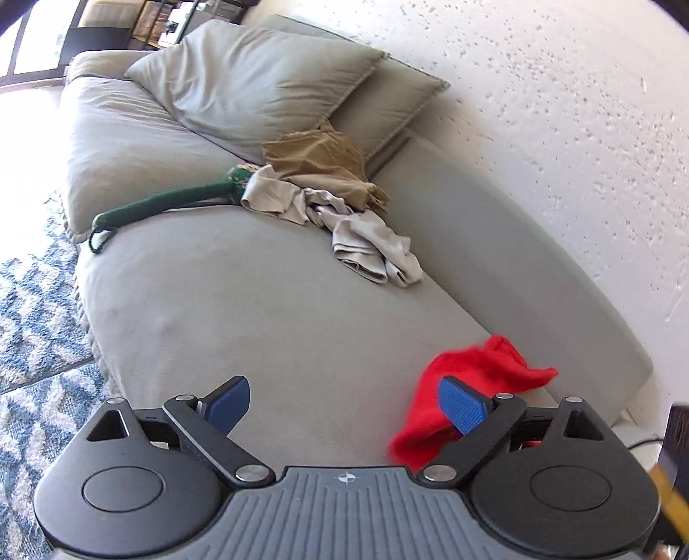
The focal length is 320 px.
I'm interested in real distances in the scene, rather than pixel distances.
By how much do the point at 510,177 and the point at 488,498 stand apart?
2.739 feet

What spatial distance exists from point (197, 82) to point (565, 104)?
0.980 meters

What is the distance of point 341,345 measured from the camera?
34.9 centimetres

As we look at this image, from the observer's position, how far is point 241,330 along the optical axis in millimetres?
276

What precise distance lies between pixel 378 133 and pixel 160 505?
78.3 centimetres

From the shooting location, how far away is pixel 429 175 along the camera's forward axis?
70.6 centimetres

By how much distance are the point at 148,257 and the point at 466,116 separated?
81.7 cm

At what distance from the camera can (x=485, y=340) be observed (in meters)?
0.575

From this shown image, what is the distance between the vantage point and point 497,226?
64.3 cm

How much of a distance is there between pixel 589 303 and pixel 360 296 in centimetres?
52.2

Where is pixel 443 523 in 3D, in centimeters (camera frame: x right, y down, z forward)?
(1.7, 3.9, 4.5)

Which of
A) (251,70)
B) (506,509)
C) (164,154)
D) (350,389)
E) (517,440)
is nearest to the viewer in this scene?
(506,509)

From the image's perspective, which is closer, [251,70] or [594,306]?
[594,306]

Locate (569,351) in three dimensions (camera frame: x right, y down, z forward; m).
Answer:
(0.476, 0.105, 0.567)

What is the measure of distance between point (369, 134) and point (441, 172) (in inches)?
7.62

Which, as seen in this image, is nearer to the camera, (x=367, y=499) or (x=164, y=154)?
(x=367, y=499)

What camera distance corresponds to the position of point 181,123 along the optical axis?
659mm

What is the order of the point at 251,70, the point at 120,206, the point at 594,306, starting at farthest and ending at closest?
the point at 251,70 → the point at 594,306 → the point at 120,206

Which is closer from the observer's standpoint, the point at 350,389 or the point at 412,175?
the point at 350,389

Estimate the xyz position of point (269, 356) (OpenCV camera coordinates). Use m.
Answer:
(-0.070, 0.048, 0.273)

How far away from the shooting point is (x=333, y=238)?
51.4 cm

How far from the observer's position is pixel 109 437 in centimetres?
7.1

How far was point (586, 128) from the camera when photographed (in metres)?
0.536
